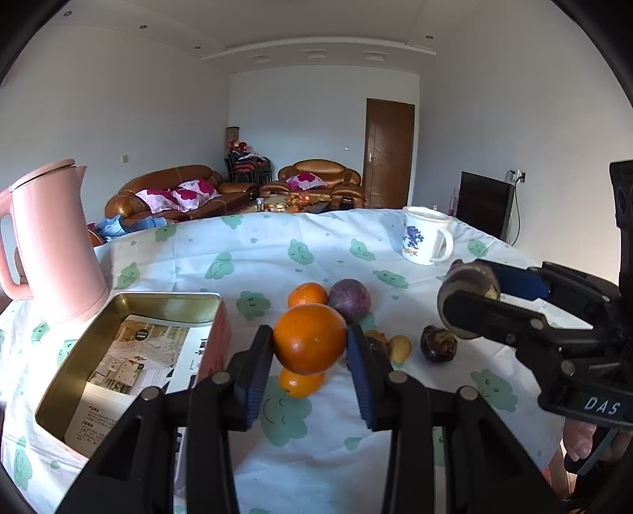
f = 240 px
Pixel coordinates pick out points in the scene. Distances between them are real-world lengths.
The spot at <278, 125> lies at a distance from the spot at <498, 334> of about 462.6 cm.
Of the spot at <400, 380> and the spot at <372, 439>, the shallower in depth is the spot at <400, 380>.
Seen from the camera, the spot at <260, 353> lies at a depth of 9.2 cm.
